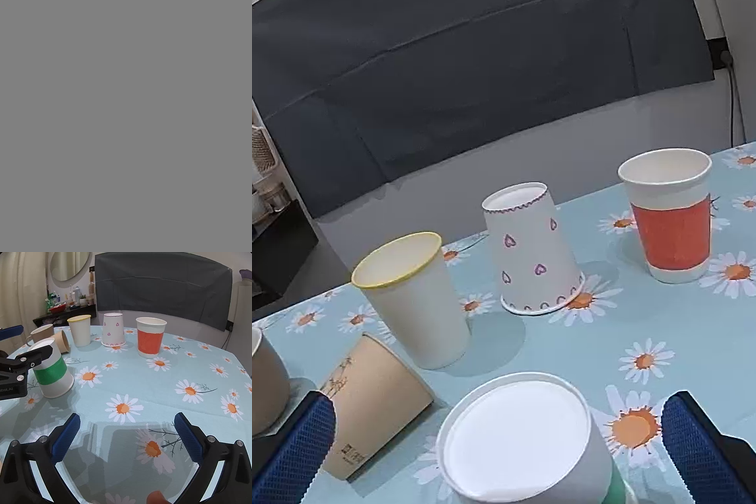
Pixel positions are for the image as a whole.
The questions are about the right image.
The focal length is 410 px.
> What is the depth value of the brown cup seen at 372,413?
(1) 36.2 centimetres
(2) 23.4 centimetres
2
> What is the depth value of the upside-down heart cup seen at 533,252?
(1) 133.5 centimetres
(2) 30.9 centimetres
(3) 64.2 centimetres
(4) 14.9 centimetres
2
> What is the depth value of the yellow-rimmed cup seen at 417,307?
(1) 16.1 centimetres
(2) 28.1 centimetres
2
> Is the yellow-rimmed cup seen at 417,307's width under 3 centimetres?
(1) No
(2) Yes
1
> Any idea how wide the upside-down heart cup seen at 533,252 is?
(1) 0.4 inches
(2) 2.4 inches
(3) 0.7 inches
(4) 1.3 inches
2
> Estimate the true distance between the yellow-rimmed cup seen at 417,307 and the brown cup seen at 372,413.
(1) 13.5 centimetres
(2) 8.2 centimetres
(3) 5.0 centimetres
2
